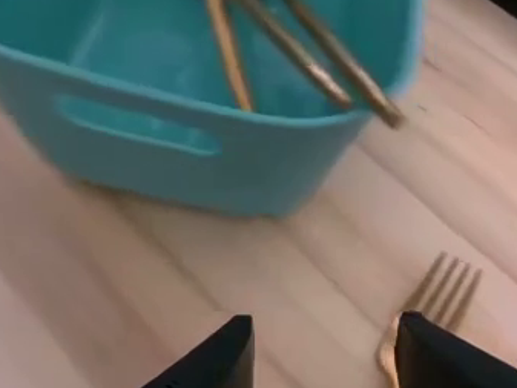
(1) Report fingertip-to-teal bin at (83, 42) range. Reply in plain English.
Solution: 18.9 cm.
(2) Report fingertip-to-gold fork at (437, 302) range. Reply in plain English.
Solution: 10.0 cm.
